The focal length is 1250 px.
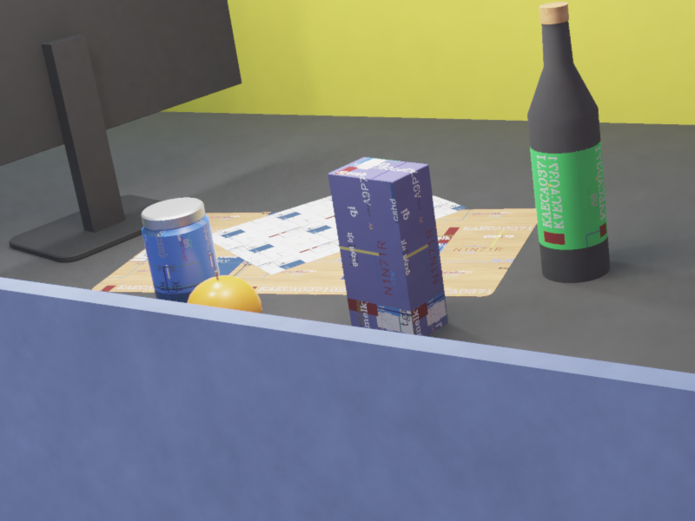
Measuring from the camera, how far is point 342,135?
210.5cm

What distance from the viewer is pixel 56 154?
2.266m

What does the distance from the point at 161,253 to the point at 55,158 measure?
945 millimetres

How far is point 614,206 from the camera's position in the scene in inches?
62.68

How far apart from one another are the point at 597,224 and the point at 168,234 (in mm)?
467

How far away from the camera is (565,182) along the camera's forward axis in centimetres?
133.9

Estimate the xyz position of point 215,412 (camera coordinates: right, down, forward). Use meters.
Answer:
(-0.098, 0.113, 0.930)

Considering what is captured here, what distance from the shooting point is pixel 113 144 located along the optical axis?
2.279 m

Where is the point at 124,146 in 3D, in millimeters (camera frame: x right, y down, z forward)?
(-402, -206, 2254)

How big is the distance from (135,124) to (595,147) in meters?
1.266

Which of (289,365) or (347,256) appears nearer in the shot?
(289,365)

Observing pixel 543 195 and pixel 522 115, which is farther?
pixel 522 115

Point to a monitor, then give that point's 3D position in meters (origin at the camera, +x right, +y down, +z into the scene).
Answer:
[97, 89], at (-0.353, -0.242, 1.766)

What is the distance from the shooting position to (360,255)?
1.300m

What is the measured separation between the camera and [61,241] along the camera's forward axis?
5.746 feet

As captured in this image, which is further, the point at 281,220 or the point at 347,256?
the point at 281,220

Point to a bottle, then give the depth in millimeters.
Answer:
[566, 161], 1330 millimeters

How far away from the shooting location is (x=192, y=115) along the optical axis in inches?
94.55

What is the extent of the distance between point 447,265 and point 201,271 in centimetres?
29.8
